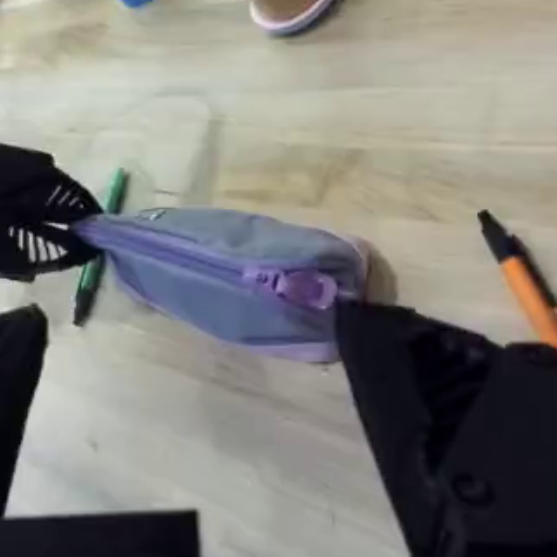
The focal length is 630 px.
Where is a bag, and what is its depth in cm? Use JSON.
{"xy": [246, 274], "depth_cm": 33.5}
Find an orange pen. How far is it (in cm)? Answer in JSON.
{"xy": [531, 291], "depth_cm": 32.4}
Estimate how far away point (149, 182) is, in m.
0.550
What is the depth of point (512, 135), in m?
0.365
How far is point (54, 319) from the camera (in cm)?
57.1
